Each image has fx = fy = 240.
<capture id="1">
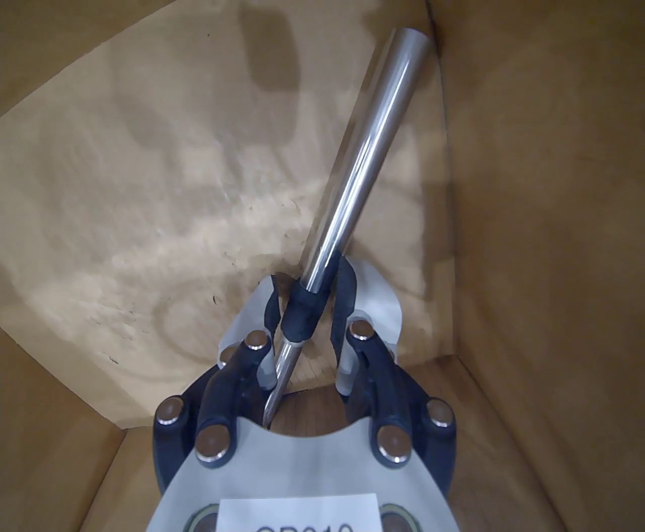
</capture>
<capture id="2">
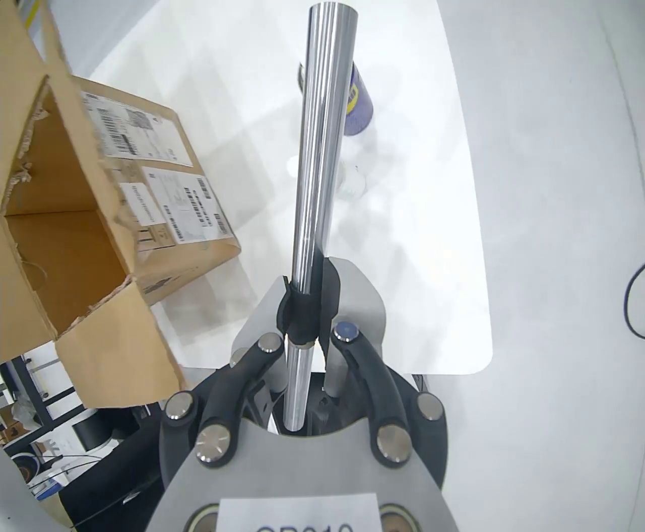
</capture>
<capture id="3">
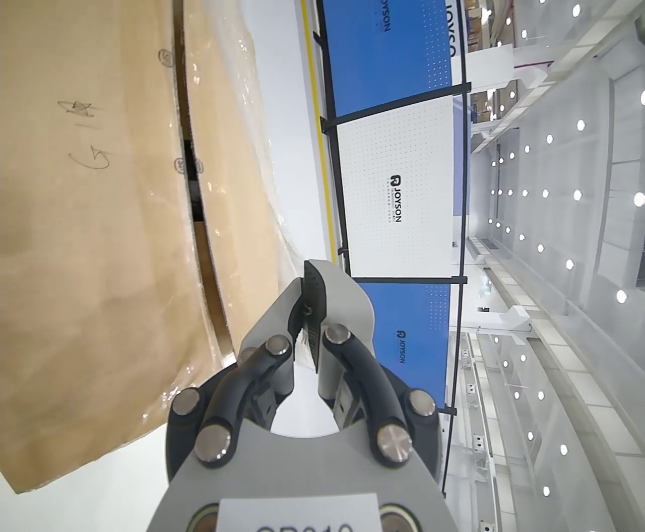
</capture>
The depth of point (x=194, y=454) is 56 mm.
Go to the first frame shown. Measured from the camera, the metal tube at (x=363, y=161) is 98 mm away.
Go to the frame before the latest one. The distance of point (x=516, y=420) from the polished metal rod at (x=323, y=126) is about 1173 mm.
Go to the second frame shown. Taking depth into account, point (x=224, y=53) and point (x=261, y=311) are 374 mm apart.
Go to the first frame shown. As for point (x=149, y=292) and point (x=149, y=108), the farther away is point (x=149, y=292).
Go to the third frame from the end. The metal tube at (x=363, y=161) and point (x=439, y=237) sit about 59 mm from each other.
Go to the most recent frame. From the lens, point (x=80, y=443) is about 118 mm away.
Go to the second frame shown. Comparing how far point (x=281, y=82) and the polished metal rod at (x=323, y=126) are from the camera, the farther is point (x=281, y=82).
